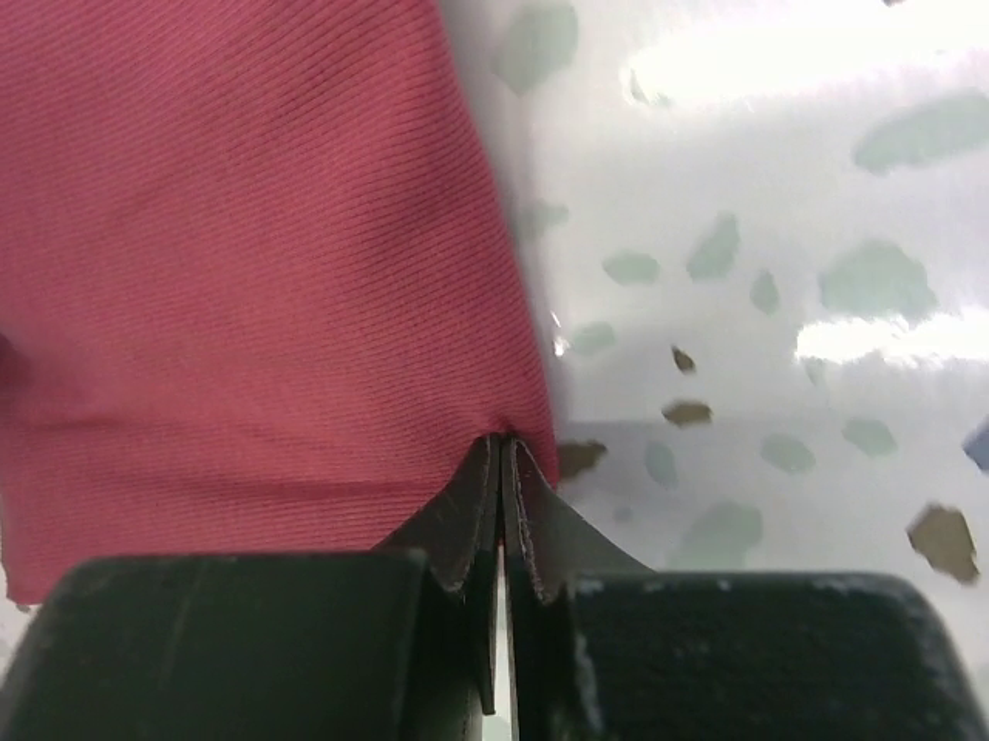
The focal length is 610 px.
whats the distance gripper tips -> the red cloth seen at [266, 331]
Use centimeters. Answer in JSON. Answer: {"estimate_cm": 6.6}
